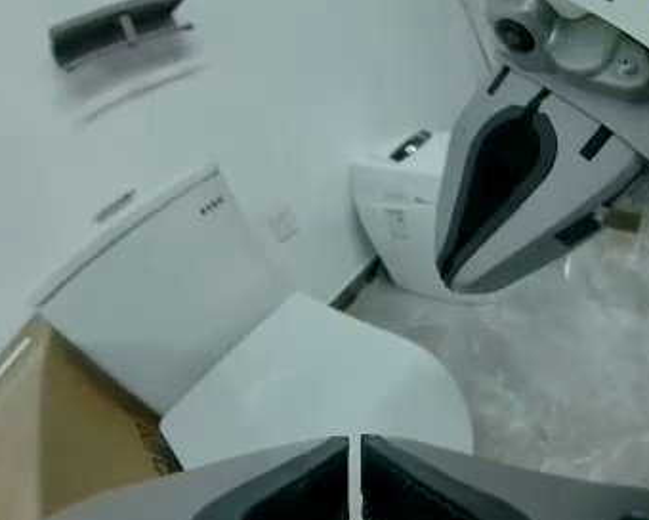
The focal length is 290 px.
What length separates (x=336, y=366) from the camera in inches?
14.21

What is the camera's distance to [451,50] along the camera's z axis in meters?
1.415

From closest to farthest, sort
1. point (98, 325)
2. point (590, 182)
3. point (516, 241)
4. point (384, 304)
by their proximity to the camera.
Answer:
point (590, 182)
point (516, 241)
point (98, 325)
point (384, 304)

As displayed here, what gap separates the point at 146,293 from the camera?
0.422 m

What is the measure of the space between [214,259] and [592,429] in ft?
2.933

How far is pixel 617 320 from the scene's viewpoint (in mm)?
608

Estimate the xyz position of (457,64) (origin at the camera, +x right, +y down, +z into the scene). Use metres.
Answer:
(0.764, -1.207, 1.476)

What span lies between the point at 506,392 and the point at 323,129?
964 millimetres

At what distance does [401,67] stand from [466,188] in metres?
1.331

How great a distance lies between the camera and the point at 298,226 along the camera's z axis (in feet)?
3.045

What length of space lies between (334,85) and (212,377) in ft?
3.145

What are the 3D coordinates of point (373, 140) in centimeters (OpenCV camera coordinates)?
(18.4, -47.4, 109.3)

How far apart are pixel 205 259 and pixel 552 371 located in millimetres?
865

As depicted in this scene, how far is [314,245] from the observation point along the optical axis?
98.2 cm

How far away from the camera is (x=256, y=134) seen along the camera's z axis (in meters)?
0.784

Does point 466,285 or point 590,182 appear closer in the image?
point 590,182

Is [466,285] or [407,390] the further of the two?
[407,390]

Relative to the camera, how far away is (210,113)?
690 millimetres

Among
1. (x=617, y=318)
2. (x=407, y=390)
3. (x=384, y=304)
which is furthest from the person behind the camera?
(x=384, y=304)

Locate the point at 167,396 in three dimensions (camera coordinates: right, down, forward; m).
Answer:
(-0.284, 0.234, 0.449)

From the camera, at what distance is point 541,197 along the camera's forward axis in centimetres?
9.0

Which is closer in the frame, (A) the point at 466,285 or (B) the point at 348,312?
(A) the point at 466,285

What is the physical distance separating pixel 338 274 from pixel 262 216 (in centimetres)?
38.2
